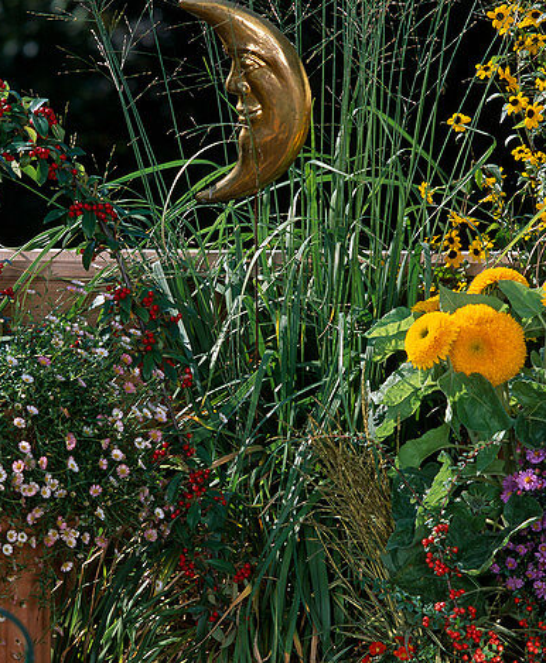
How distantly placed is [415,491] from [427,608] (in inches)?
8.7

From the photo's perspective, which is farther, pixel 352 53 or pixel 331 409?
pixel 352 53

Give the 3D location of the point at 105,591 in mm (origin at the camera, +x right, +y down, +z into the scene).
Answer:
(-331, 513, 3107)

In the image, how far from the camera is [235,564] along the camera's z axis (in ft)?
9.78

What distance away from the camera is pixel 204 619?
3.00m

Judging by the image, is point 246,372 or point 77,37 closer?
point 246,372

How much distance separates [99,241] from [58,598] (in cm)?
73

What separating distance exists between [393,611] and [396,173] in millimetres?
906

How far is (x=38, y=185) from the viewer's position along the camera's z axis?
130 inches

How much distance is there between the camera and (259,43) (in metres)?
3.12

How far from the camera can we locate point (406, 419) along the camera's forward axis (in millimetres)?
3152

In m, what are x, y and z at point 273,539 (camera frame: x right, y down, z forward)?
(0.00, 0.39, 2.96)

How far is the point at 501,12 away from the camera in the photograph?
3520 millimetres

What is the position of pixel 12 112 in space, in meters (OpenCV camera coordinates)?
(-0.52, -0.43, 3.15)

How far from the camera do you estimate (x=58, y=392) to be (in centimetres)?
284

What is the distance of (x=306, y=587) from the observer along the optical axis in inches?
117

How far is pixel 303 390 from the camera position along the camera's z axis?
311 cm

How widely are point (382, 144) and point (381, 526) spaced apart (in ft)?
3.15

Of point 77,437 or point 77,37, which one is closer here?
point 77,437

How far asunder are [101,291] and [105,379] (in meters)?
0.35

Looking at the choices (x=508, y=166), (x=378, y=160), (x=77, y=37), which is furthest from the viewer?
(x=77, y=37)

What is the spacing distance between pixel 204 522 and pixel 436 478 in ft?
1.44

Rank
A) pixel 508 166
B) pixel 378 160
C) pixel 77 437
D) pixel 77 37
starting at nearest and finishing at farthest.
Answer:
pixel 77 437, pixel 378 160, pixel 508 166, pixel 77 37
